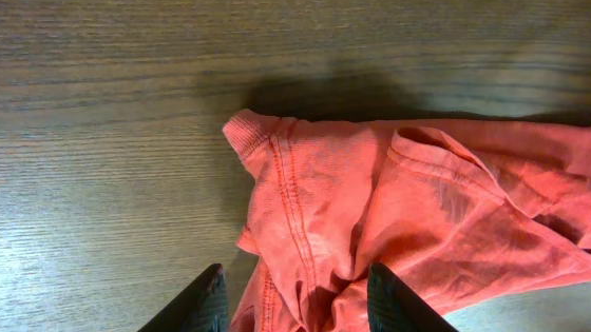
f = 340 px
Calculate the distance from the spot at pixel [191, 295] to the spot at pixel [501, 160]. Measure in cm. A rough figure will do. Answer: 21
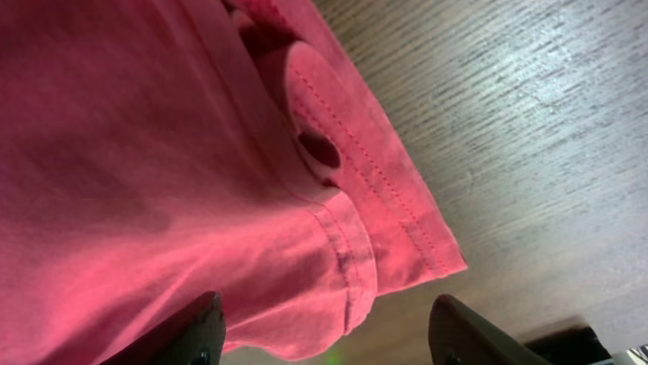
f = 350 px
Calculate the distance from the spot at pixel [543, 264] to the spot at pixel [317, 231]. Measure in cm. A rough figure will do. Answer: 12
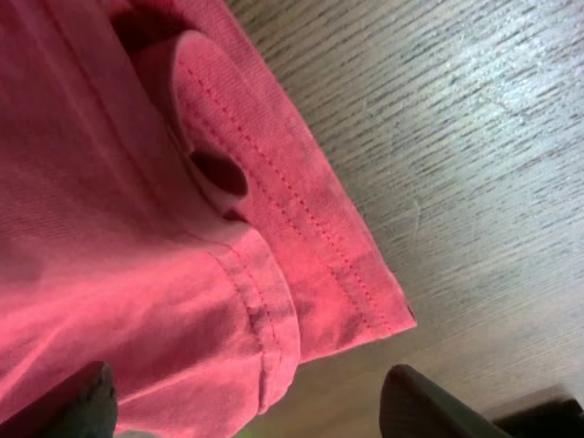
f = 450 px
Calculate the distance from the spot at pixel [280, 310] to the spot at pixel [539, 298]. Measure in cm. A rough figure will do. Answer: 10
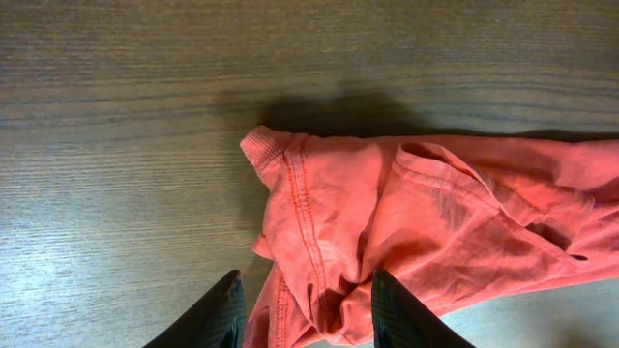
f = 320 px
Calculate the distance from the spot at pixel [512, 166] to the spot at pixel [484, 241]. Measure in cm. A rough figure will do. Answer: 6
